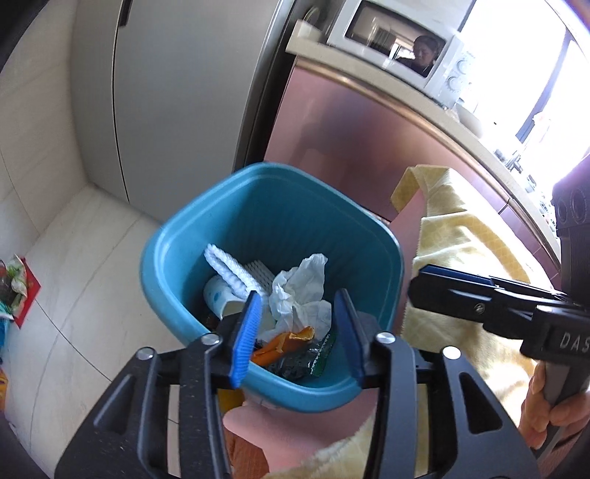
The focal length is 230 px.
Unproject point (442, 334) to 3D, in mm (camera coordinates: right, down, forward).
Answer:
(96, 64, 119)

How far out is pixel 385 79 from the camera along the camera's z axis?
38.1cm

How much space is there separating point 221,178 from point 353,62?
0.453m

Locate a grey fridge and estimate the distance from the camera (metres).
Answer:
(177, 92), 0.421 metres

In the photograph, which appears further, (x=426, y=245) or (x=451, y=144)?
(x=451, y=144)

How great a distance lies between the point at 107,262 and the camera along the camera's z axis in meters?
0.679

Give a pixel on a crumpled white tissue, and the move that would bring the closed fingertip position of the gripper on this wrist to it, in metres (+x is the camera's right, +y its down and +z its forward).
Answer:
[300,291], offset (0.004, 0.023, 0.116)

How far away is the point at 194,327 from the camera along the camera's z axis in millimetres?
117

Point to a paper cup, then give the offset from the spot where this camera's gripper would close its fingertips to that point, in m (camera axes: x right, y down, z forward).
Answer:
(217, 295), offset (-0.081, 0.023, 0.088)

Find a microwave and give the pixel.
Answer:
(398, 39)

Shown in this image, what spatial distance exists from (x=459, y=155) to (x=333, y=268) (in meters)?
0.468

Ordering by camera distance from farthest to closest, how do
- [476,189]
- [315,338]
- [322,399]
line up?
1. [476,189]
2. [315,338]
3. [322,399]

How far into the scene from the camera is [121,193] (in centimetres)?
77.0

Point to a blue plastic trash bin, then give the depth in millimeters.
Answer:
(191, 236), 186 millimeters

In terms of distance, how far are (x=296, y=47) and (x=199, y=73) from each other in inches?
8.91

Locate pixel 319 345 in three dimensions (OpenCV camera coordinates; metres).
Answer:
(0.023, 0.111, 0.218)

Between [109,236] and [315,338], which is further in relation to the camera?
[109,236]

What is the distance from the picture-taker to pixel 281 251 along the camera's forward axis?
291 millimetres

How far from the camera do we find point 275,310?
0.224 m

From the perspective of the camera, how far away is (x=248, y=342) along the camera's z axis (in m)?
0.090

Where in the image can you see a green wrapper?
[317,359]

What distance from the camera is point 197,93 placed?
419 mm

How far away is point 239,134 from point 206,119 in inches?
3.83
